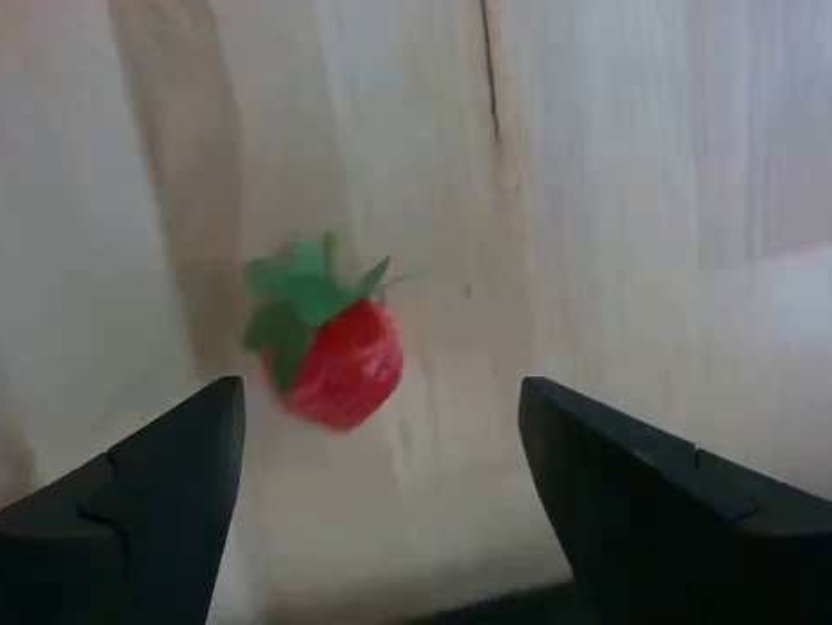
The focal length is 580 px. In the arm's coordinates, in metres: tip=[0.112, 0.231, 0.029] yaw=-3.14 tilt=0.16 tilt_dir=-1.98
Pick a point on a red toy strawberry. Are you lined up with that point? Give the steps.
Red toy strawberry: at (320, 334)
Spot straight below the gripper: (391, 382)
Gap right in the picture ~ -0.014 m
Gap up in the picture ~ 0.010 m
Picture right, in the arm's axes = (cos(yaw), sin(yaw)) = (cos(-3.14), sin(-3.14)) = (-1.000, -0.002)
Picture up, in the arm's axes = (-sin(yaw), cos(yaw)) = (0.002, -1.000)
Move = gap right * picture right + gap up * picture up = -0.014 * (-1.000, -0.002) + 0.010 * (0.002, -1.000) = (0.014, -0.010) m
Goal = tip + move = (0.112, 0.231) + (0.014, -0.010) = (0.126, 0.221) m
Length of the move = sqrt(0.014**2 + (-0.010)**2) = 0.017 m
Lined up (within 0.02 m)? 0.017 < 0.02, so yes
